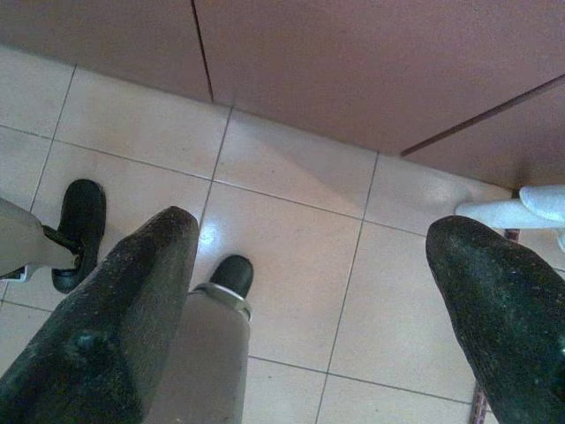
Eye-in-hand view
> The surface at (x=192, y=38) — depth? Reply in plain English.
Depth: 0.420 meters.
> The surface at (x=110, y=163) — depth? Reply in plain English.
Depth: 0.651 meters.
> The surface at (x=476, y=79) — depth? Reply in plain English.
Depth: 0.350 meters.
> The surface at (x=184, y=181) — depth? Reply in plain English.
Depth: 0.662 meters.
